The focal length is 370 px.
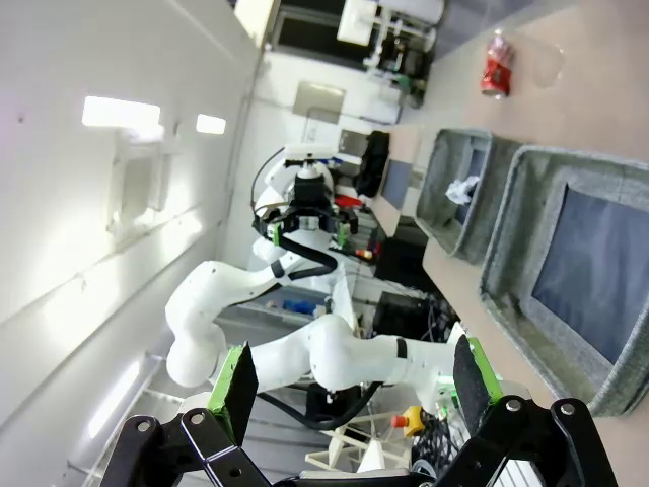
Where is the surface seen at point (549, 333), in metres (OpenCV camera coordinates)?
(0.286, 0.101, 0.401)

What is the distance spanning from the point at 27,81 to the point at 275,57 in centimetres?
429.6

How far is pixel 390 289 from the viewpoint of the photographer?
9.568ft

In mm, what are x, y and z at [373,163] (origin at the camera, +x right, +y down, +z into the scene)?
(323, -553, 2253)

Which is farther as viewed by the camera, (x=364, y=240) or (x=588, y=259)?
(x=364, y=240)

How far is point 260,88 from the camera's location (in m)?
5.07

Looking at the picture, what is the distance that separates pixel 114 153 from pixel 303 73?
354.7cm

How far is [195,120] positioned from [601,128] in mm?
3793

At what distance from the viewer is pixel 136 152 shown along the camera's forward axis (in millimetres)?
2537

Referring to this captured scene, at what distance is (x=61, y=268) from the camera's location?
6.057 ft

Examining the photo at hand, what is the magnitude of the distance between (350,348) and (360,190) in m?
1.70

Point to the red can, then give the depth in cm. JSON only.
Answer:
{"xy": [495, 65], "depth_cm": 61.1}

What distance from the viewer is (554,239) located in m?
0.43

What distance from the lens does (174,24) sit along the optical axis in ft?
8.25

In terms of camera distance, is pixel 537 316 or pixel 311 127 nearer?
pixel 537 316

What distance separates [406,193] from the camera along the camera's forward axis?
1732 mm

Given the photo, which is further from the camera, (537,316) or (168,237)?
(168,237)

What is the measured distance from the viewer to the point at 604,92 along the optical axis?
1.134ft
